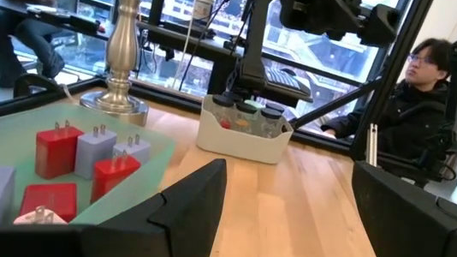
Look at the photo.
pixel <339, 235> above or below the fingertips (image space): below
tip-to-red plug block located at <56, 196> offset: left by 0.227 metres, down by 0.115 metres, forward by 0.147 metres
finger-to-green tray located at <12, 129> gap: 0.402 metres
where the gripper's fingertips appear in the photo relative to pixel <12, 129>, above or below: below
